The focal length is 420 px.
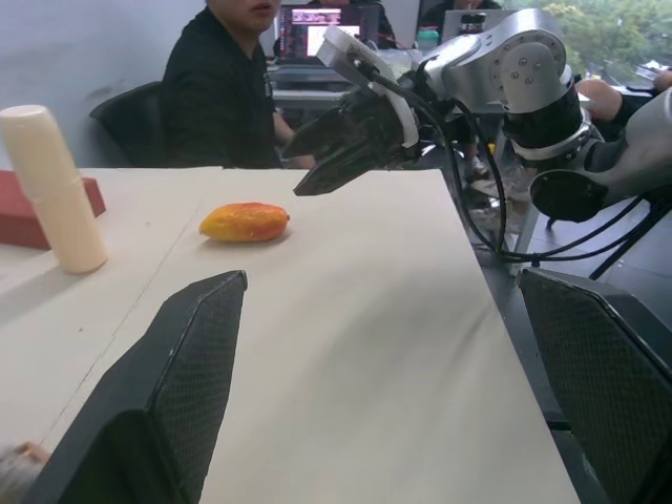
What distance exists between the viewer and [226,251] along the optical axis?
53.3 centimetres

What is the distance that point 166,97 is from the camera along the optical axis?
0.963m

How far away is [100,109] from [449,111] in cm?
98.5

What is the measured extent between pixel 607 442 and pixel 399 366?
1.005ft

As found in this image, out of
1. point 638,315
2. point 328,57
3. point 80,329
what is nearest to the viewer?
point 638,315

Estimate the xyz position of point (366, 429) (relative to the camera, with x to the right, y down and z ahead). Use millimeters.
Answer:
(25, 134, 316)

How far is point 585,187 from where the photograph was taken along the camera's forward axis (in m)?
0.361

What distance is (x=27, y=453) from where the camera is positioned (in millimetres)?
211

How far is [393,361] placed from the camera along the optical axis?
37.2 centimetres

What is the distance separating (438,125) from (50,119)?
410mm

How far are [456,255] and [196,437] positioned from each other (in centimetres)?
48.0

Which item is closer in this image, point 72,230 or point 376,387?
point 376,387

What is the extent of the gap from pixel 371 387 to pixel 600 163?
0.275 meters

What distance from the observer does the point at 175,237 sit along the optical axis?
56.2 cm

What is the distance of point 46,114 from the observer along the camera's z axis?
44.2cm

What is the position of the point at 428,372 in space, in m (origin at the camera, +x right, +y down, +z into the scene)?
(0.082, 0.103, 0.362)

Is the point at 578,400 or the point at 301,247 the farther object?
the point at 301,247

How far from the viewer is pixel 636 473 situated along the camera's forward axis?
0.063 metres

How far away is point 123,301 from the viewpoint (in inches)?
17.85

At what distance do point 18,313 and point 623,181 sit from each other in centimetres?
59.8

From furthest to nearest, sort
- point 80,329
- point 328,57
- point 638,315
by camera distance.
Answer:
point 80,329
point 328,57
point 638,315

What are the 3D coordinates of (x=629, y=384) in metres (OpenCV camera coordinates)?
(0.046, 0.021, 0.064)

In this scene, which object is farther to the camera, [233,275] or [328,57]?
[328,57]
